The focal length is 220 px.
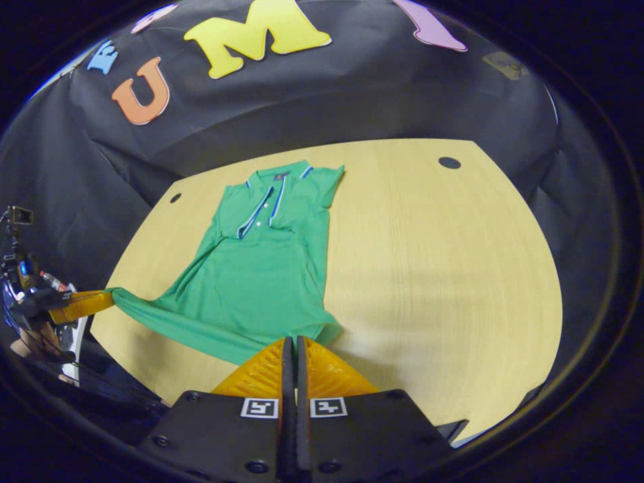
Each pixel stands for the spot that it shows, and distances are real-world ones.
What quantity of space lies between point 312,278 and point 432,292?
17.0 centimetres

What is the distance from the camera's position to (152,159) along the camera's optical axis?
604 millimetres

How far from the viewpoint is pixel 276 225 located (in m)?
0.38

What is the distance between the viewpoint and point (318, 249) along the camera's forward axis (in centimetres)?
33.4

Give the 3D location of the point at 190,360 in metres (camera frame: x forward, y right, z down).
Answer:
(0.248, -0.204, 0.219)

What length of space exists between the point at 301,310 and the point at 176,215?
1.714 ft

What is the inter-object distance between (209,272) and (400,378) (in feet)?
1.19

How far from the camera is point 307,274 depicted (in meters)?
0.31

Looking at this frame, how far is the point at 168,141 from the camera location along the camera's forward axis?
1.771ft

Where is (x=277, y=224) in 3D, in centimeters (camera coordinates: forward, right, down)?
(38.4, -8.0, -3.5)

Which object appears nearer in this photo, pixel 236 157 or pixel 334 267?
pixel 334 267

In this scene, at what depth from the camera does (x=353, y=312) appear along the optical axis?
26.2 centimetres

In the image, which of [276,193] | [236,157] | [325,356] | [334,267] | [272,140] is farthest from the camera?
[236,157]

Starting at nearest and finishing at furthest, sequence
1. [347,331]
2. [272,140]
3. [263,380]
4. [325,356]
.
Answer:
1. [263,380]
2. [325,356]
3. [347,331]
4. [272,140]

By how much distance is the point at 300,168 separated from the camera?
1.660 ft

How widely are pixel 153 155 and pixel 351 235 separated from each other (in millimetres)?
821

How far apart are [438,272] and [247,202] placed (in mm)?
414

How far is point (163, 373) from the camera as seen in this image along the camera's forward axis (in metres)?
0.23

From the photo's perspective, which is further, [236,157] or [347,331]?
[236,157]

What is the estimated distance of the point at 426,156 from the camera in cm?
43.9

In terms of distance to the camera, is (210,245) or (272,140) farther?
(272,140)

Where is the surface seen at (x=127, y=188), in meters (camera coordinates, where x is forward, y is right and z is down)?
(0.633, -0.845, -0.284)

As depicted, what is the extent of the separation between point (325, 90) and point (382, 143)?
0.720 ft
